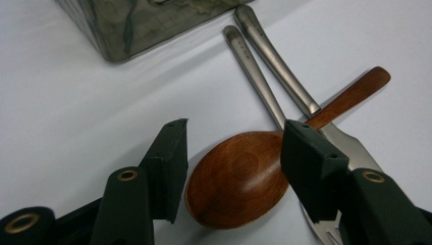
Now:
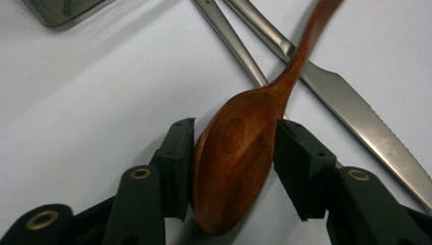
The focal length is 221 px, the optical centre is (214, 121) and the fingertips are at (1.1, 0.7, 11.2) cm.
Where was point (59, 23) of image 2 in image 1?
[118, 59]
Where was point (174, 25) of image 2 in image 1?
[216, 72]
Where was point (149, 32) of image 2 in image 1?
[193, 76]
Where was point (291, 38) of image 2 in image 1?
[321, 103]
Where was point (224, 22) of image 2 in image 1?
[259, 76]
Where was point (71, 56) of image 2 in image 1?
[123, 89]
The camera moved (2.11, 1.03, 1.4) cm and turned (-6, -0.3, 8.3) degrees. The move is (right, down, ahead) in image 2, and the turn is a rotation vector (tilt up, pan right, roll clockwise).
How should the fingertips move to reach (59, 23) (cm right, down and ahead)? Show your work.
Match in image 1: (118, 59)
Lens distortion: small
With the camera's turn undone = (118, 59) rotated by (6, 0.3, -8.3) degrees = (106, 49)
Parallax in x = 106 − 59 = 47 px
Pixels from centre = 106 − 214 = -108 px
Depth = (focal length × move right − pixels from centre × move ahead) ÷ parallax = (221 × 2.11 − (-108) × 1.4) ÷ 47 = (466.31 − (-151.2)) ÷ 47 = 617.51 ÷ 47 = 13.1 cm
Right of the camera = (x − centre x) × depth ÷ focal length = (59 − 214) × 13.1 ÷ 221 = -9.2 cm
Down from the camera = (y − centre y) × depth ÷ focal length = (23 − 121) × 13.1 ÷ 221 = -5.8 cm
From the fingertips = (right, down, depth) − fingertips = (-9.2, -5.8, 13.1) − (1.1, 0.7, 11.2) = (-10.3, -6.5, 1.9) cm
Would closing now pinch that exact spot? no
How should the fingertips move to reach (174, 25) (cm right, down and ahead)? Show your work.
Match in image 1: (216, 72)
Lens distortion: small
With the camera's turn undone = (216, 72) rotated by (6, 0.3, -8.3) degrees = (208, 47)
Parallax in x = 208 − 174 = 34 px
Pixels from centre = 208 − 214 = -6 px
Depth = (focal length × move right − pixels from centre × move ahead) ÷ parallax = (221 × 2.11 − (-6) × 1.4) ÷ 34 = (466.31 − (-8.4)) ÷ 34 = 474.71 ÷ 34 = 14.0 cm
Right of the camera = (x − centre x) × depth ÷ focal length = (174 − 214) × 14.0 ÷ 221 = -2.5 cm
Down from the camera = (y − centre y) × depth ÷ focal length = (25 − 121) × 14.0 ÷ 221 = -6.1 cm
From the fingertips = (right, down, depth) − fingertips = (-2.5, -6.1, 14.0) − (1.1, 0.7, 11.2) = (-3.6, -6.8, 2.8) cm
Would closing now pinch that exact spot? no
